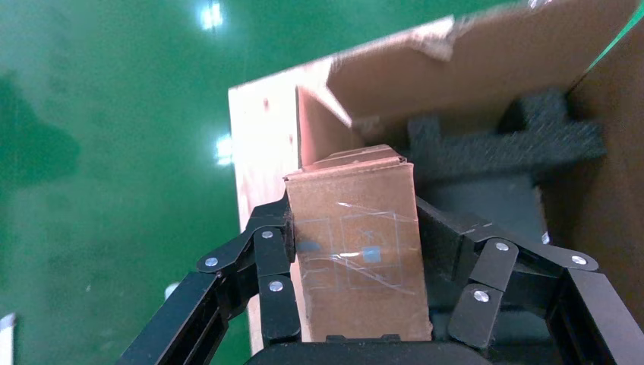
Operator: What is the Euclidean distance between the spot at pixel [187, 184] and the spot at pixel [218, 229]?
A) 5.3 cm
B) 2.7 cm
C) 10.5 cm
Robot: C) 10.5 cm
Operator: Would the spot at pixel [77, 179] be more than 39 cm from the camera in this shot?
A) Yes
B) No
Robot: A) Yes
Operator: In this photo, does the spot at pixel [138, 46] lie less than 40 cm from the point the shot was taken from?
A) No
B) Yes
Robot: A) No
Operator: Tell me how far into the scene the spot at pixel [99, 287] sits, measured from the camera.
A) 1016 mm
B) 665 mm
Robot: B) 665 mm
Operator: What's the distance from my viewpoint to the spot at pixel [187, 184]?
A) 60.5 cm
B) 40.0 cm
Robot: A) 60.5 cm
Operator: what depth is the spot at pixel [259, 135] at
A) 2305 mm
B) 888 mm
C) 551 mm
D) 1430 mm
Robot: C) 551 mm
